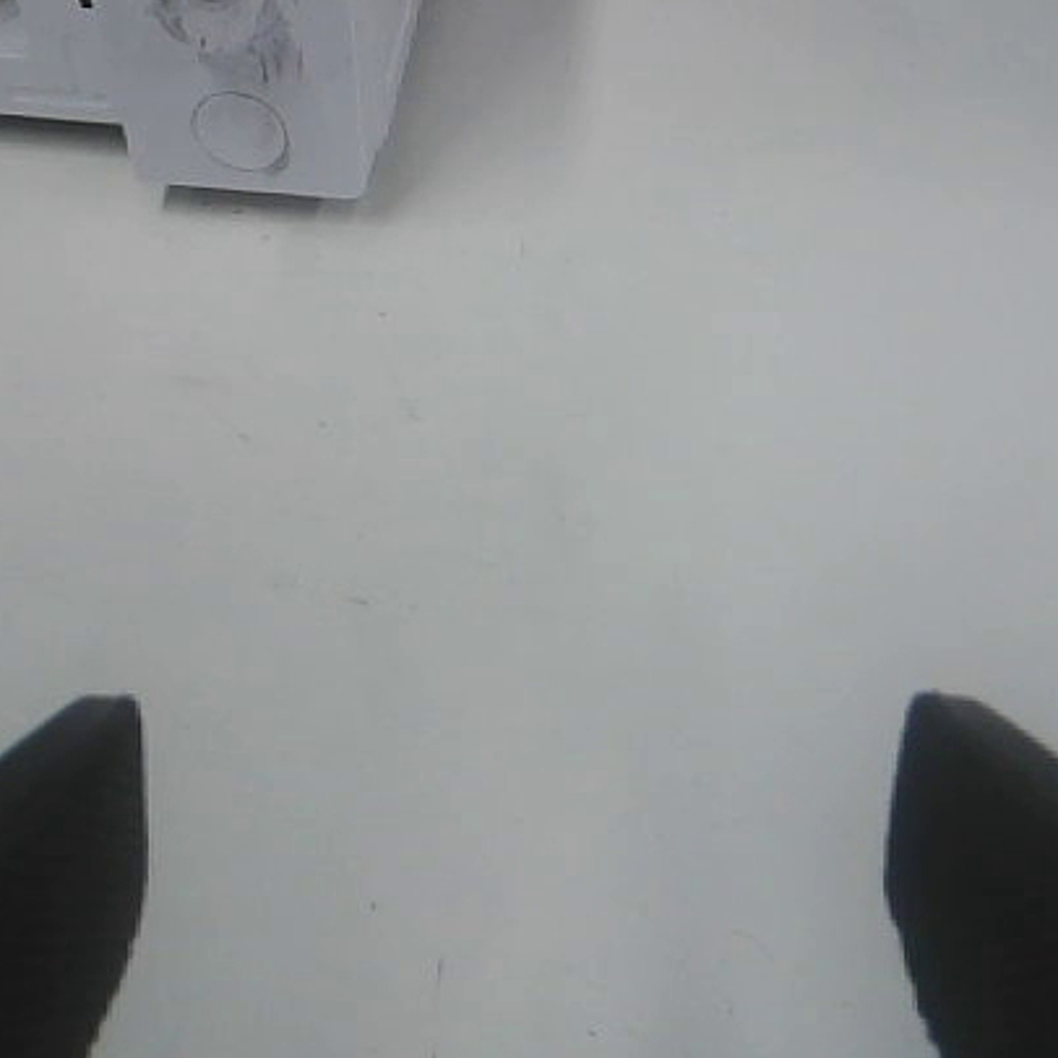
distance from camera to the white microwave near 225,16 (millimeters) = 441
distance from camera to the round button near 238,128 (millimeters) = 497
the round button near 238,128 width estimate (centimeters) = 3.6
